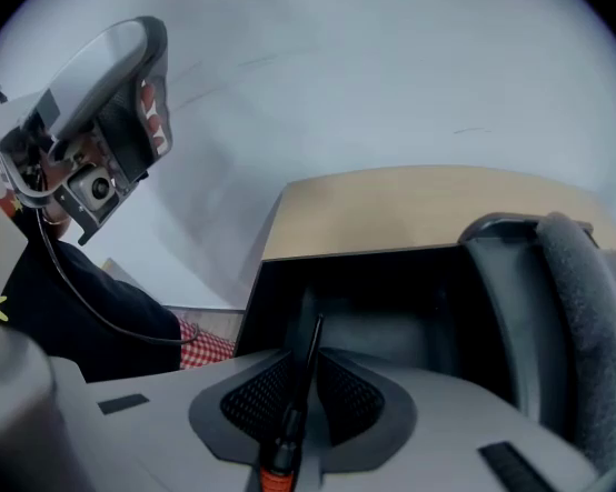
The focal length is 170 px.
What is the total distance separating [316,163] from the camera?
1.075 feet

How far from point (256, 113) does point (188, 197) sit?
307mm

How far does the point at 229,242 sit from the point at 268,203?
0.220 metres

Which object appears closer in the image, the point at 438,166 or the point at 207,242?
the point at 438,166

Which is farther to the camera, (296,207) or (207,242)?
(207,242)

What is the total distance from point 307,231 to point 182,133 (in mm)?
380

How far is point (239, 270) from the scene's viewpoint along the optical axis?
25.05 inches

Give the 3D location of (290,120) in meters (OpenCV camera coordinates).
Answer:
(-0.031, -0.233, 0.276)

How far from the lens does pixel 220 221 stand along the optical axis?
1.540 feet

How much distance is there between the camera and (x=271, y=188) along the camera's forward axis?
379 millimetres

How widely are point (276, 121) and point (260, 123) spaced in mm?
31

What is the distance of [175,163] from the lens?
35.2 centimetres

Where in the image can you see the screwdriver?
(284, 437)

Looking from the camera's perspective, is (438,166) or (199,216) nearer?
(438,166)

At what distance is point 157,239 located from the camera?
0.576 m

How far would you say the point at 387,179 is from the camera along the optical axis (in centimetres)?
27.6

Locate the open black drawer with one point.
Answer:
(398, 300)

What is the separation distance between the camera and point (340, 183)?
30.0 cm

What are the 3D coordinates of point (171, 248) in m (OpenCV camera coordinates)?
(-0.576, -0.002, 0.600)
